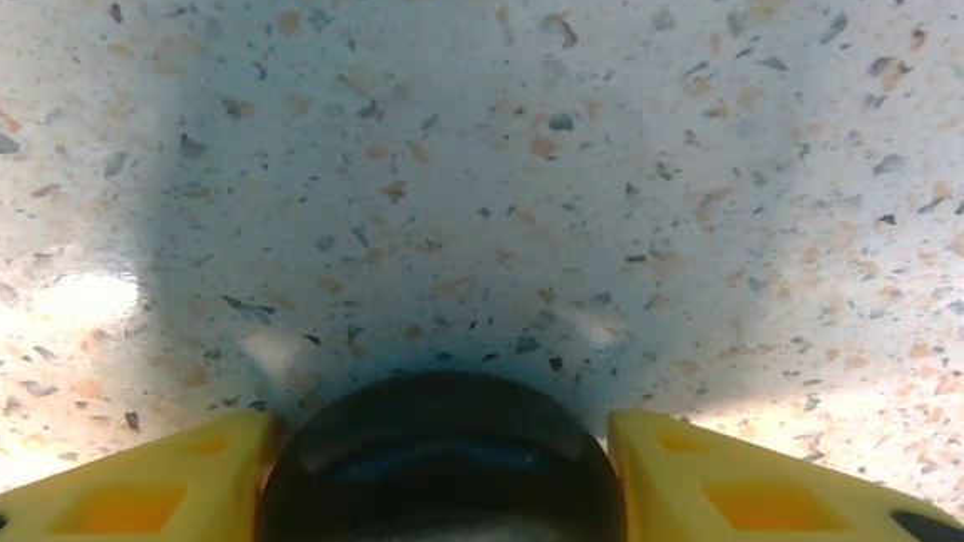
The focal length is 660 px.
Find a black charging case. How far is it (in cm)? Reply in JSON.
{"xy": [440, 485], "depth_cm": 7.6}
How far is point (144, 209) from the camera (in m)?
0.077
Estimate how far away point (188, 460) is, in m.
0.075
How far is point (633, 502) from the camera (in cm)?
7.8
